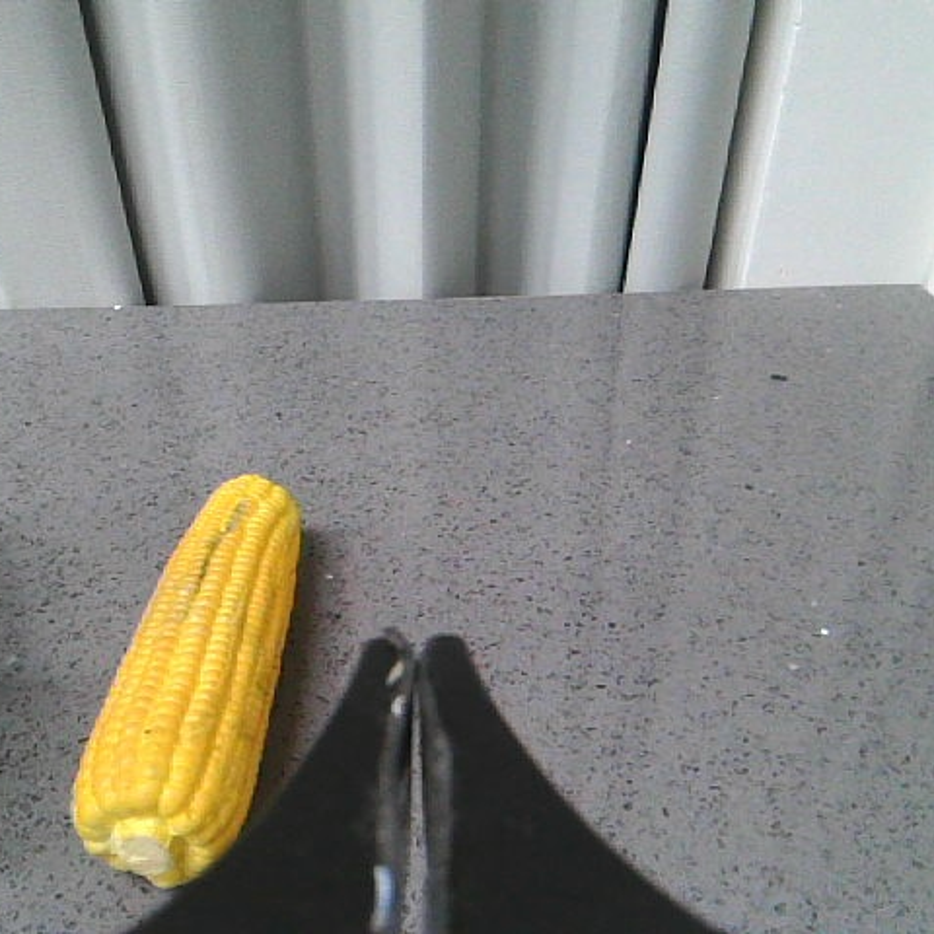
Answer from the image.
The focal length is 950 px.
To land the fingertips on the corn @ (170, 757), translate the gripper 6.5 cm left, 10.0 cm down and 11.7 cm forward.
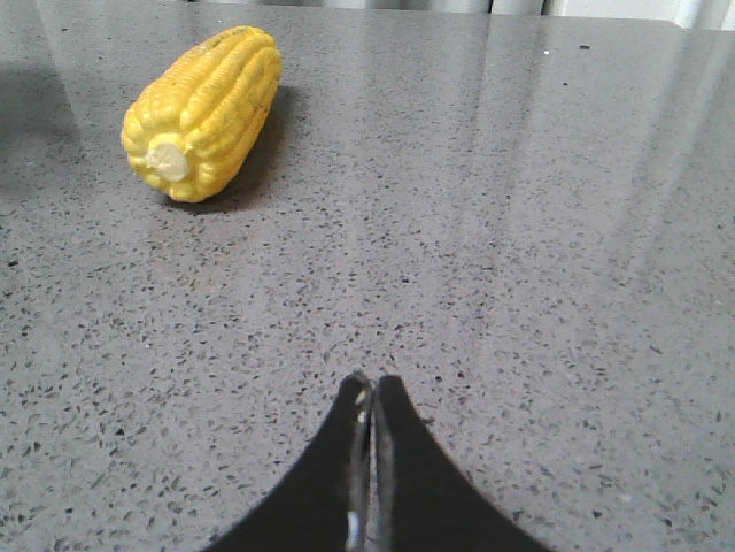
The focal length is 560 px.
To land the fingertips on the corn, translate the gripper 7.0 cm left, 4.3 cm up and 13.3 cm forward.
